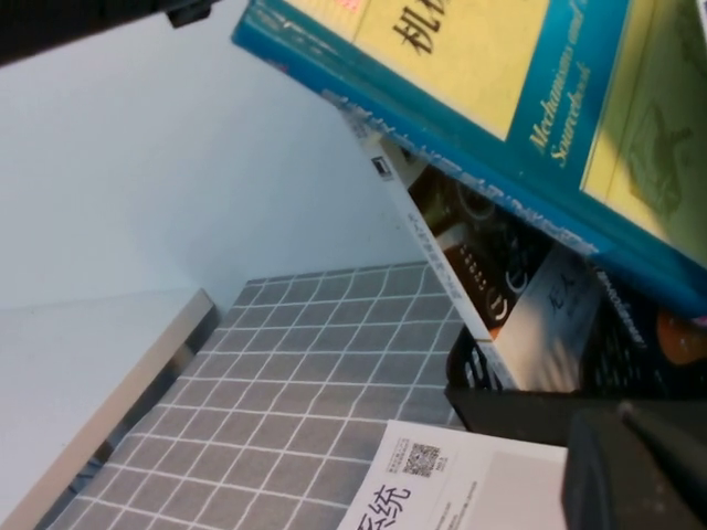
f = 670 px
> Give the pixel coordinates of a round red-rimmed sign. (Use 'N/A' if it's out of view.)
N/A
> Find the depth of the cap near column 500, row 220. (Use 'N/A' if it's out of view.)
N/A
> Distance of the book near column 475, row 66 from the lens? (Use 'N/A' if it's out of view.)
288 millimetres
